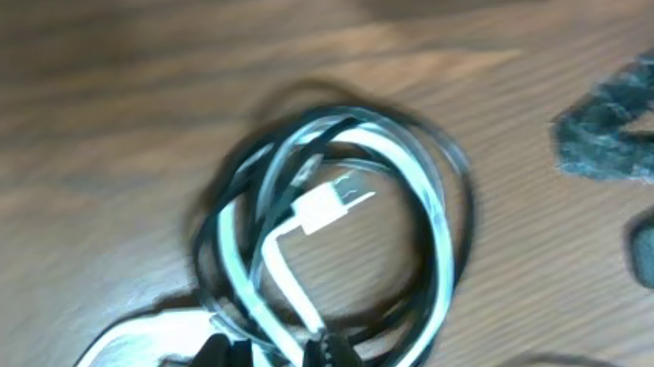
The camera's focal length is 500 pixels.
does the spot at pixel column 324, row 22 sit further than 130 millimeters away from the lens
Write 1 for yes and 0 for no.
1
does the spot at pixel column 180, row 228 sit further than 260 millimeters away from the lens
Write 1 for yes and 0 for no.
0
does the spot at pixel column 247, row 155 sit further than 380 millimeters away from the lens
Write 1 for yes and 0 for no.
0
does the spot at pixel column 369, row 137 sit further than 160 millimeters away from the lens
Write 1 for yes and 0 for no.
1
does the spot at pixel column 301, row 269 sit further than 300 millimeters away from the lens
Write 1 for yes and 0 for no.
0
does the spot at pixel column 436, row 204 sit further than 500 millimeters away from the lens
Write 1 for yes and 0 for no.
0
